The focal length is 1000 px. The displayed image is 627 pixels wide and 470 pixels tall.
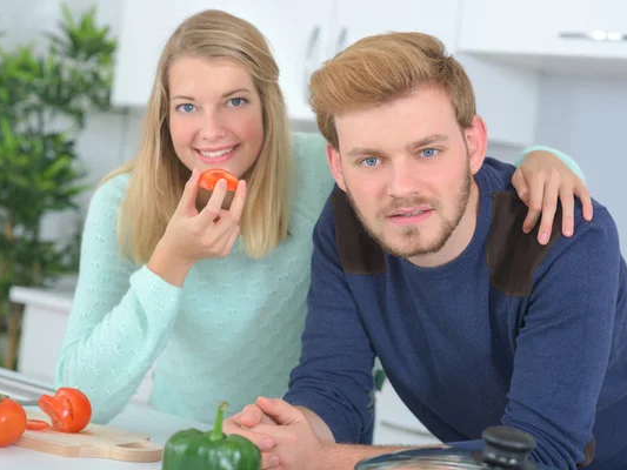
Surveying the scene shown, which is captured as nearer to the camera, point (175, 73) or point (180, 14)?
point (175, 73)

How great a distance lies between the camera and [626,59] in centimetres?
275

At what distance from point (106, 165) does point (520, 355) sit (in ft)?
10.1

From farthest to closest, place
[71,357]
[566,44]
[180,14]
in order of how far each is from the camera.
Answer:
1. [180,14]
2. [566,44]
3. [71,357]

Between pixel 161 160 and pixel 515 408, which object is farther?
pixel 161 160

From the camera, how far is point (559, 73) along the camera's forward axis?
322 cm

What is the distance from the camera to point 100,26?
4291 mm

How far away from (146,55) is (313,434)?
2451 mm

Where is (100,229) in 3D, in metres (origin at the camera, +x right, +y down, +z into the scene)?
(-0.42, -0.01, 1.98)

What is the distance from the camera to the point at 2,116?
13.1ft

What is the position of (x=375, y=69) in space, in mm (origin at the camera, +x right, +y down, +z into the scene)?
(95, -251, 1522)

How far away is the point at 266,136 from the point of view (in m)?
1.97

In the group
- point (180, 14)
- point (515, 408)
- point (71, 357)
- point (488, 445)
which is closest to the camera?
point (488, 445)

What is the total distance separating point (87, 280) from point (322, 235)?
48 cm

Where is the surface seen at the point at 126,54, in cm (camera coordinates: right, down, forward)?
(-69, -67, 372)

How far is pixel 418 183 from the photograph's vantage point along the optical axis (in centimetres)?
150

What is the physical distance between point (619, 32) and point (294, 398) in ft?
5.34

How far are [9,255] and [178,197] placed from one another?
7.10ft

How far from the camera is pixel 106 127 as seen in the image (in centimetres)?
432

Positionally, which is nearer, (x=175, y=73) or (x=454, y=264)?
(x=454, y=264)

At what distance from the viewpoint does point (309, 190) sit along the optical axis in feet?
6.71

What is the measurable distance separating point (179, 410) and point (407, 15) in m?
1.55

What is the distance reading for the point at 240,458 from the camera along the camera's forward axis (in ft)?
3.62
